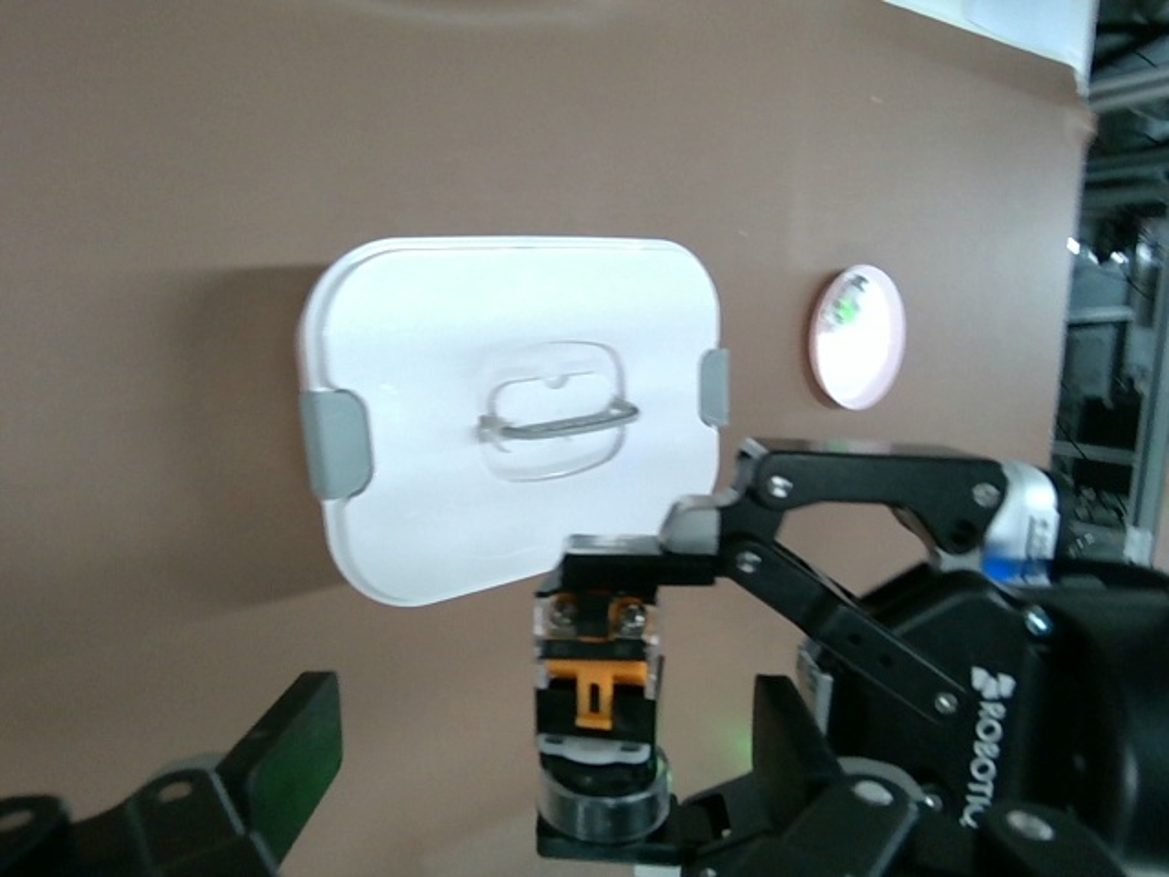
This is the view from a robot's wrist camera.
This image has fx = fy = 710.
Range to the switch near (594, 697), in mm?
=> Maybe 158 millimeters.
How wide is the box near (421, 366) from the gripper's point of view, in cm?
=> I'd estimate 24 centimeters.
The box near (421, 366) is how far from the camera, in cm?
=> About 45 centimeters.
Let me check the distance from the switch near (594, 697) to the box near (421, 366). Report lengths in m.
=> About 0.32 meters.
